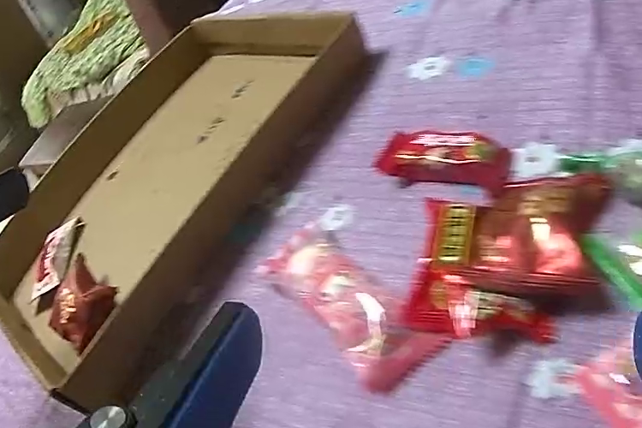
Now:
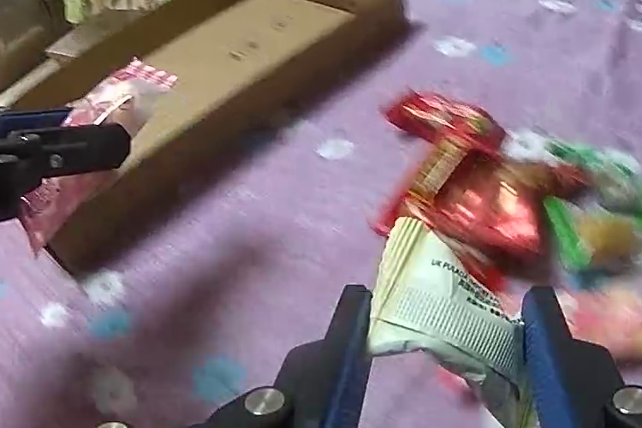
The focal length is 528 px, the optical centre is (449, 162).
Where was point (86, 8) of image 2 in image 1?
[46, 109]
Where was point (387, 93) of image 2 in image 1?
[372, 140]
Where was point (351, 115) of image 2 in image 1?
[341, 174]
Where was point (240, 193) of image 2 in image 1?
[250, 292]
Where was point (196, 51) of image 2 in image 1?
[162, 142]
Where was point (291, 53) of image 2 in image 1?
[260, 126]
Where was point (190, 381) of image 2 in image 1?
out of view
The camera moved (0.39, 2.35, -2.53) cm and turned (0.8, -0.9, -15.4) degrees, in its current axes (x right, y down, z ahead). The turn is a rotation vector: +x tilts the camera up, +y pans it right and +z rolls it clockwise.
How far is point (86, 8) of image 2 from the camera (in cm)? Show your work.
In image 1: (46, 109)
Lens distortion: too large to triangulate
Depth by eye ≈ 198.0 cm
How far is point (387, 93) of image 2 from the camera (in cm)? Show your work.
In image 1: (372, 140)
Lens distortion: small
With the camera's turn undone = (372, 140) rotated by (-0.8, 0.9, 15.4) degrees = (388, 129)
Shift in y = 129 - 93 = 36 px
Pixels from centre = 129 - 162 = -33 px
Depth = (focal length · move down - pixels from centre · move ahead) / shift = (528 · 2.35 - (-33) · (-2.53)) / 36 = (1240.8 - 83.49) / 36 = 1157.31 / 36 = 32.1 cm
